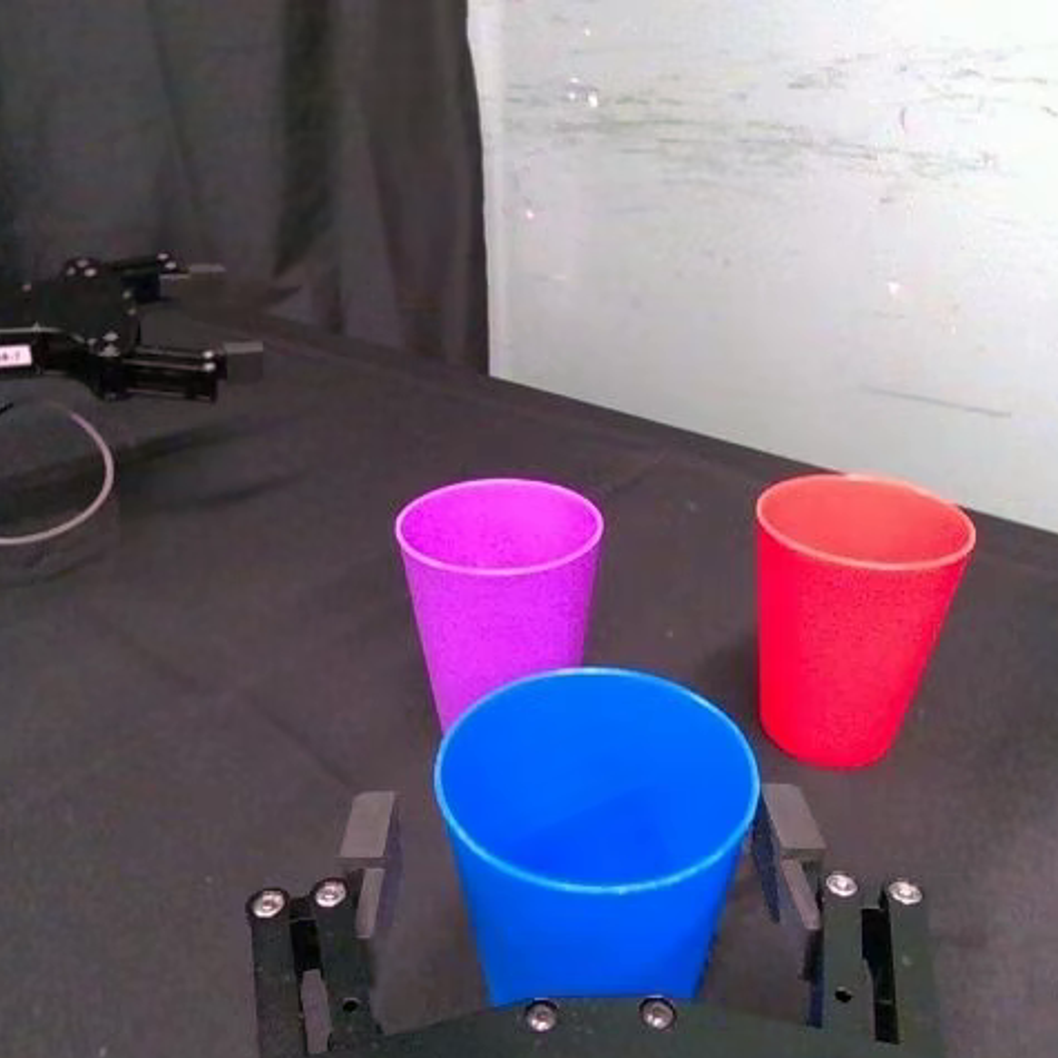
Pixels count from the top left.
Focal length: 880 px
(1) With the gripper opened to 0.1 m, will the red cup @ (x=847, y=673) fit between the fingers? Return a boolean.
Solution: true
